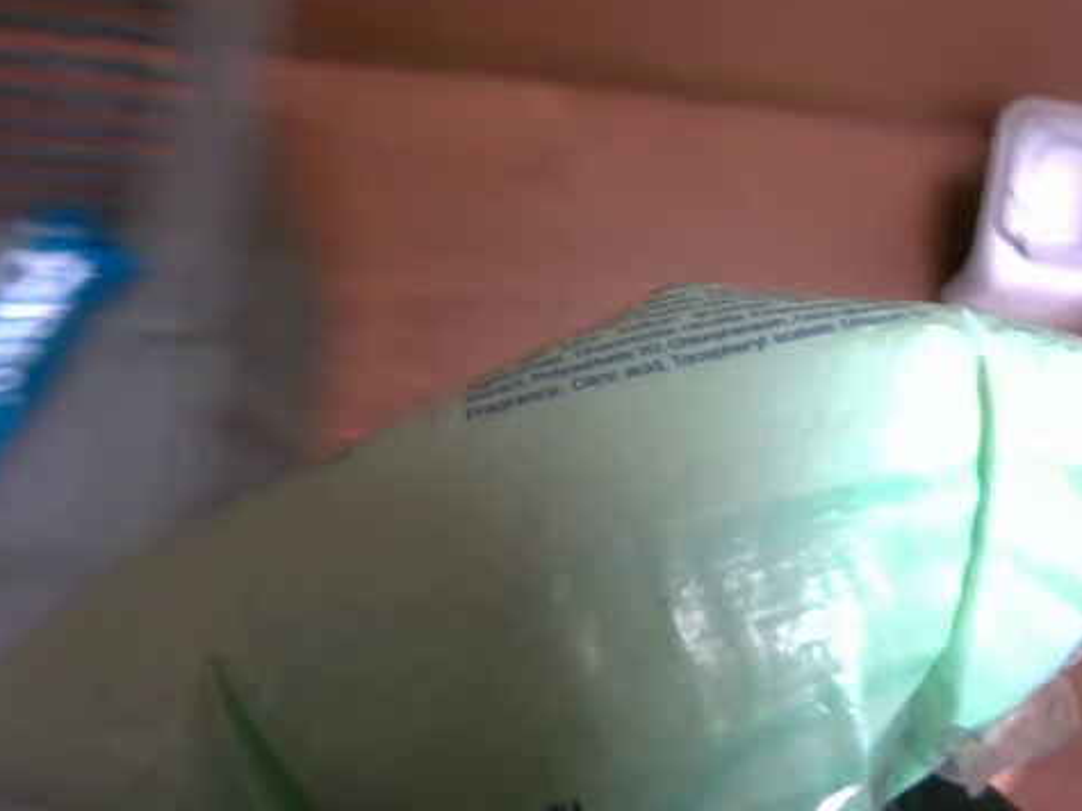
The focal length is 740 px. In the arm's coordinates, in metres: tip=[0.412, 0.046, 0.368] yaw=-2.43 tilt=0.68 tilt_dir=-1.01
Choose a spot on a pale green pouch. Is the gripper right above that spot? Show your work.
Pale green pouch: pixel (750, 559)
Spot straight below the gripper: (609, 665)
Error right in the picture ≈ 0.013 m
Error up in the picture ≈ 0.014 m
Picture right, in the arm's axes = (cos(yaw), sin(yaw)) = (cos(-2.43), sin(-2.43)) = (-0.757, -0.653)
Picture up, in the arm's axes = (-sin(yaw), cos(yaw)) = (0.653, -0.757)
Move = error right · picture right + error up · picture up = 0.013 · (-0.757, -0.653) + 0.014 · (0.653, -0.757) = (-0.001, -0.019) m
Goal = tip + move = (0.412, 0.046) + (-0.001, -0.019) = (0.411, 0.027) m
Length of the move = √((-0.001)² + (-0.019)²) = 0.019 m
Lined up (within 0.02 m)? 0.019 < 0.02, so yes
